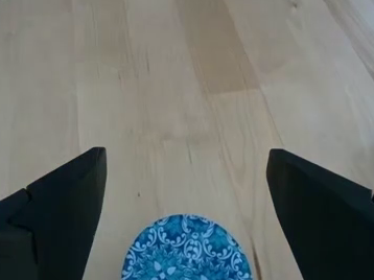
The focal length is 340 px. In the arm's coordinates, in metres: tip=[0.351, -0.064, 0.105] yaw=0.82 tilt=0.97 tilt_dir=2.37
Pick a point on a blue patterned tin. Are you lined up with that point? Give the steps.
Blue patterned tin: at (183, 252)
Where the gripper would land if lowered straight down: (171, 229)
Offset right in the picture ≈ 0.005 m
Offset up in the picture ≈ -0.011 m
Picture right, in the arm's axes = (cos(yaw), sin(yaw)) = (cos(0.82), sin(0.82)) = (0.682, 0.731)
Picture up, in the arm's axes = (-sin(yaw), cos(yaw)) = (-0.731, 0.682)
Move = offset right × picture right + offset up × picture up = 0.005 × (0.682, 0.731) + (-0.011) × (-0.731, 0.682) = (0.011, -0.004) m
Goal = tip + move = (0.351, -0.064) + (0.011, -0.004) = (0.362, -0.068) m
Length of the move = √(0.011² + (-0.004)²) = 0.012 m
Lined up (within 0.02 m)? 0.012 < 0.02, so yes
